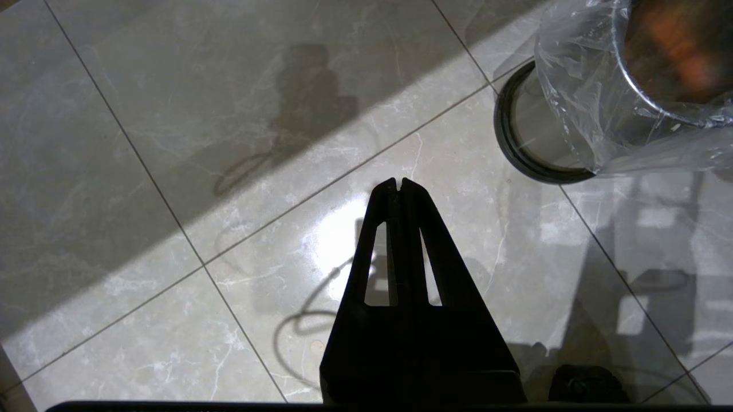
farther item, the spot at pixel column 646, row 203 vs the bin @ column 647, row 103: spot at pixel column 646, row 203
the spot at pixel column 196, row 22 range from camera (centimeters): 70.7
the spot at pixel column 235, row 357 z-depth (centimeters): 66.4
